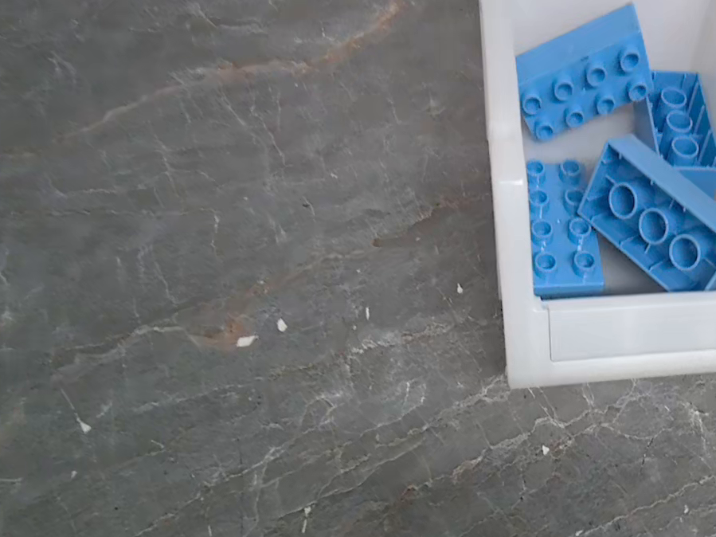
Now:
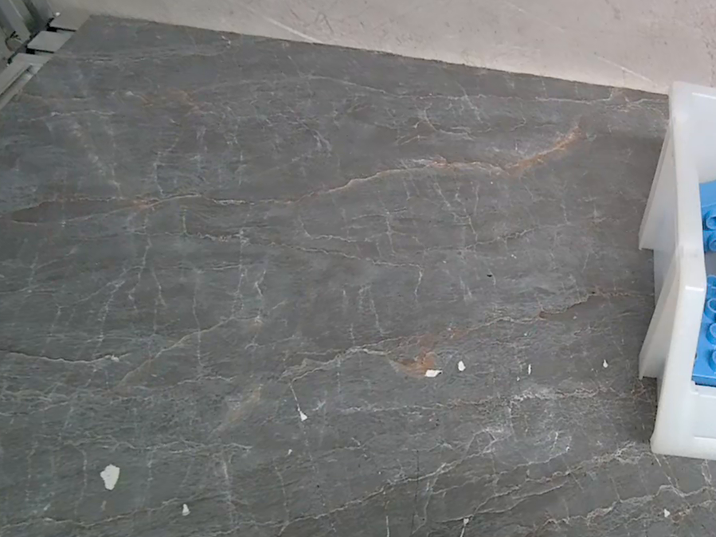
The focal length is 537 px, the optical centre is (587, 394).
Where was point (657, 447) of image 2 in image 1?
[513, 381]
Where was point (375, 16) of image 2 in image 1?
out of view
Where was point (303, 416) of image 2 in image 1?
[86, 426]
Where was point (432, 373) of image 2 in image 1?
[246, 341]
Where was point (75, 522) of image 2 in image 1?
out of view
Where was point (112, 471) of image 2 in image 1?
out of view
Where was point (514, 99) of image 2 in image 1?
out of view
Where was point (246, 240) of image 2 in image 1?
out of view
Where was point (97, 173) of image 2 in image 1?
out of view
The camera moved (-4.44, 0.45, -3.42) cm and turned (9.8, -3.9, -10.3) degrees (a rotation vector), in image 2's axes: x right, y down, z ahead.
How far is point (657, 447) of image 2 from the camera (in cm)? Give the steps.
Match in image 1: (513, 381)
Lens distortion: small
Corrected for the turn = (513, 381) rotated by (-9.8, 3.9, 10.3) degrees = (545, 463)
Disparity in x = 545 - 657 = -112 px
Pixels from centre = 545 - 587 = -42 px
Depth = (focal length · move right - pixels from centre · move ahead) / disparity = (537 · (-4.44) - (-42) · (-3.42)) / (-112) = (-2384.28 - 143.64) / (-112) = -2527.92 / (-112) = 22.6 cm
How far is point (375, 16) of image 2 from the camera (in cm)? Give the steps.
Match in image 1: out of view, so can't triangulate
Depth ≈ 41.3 cm
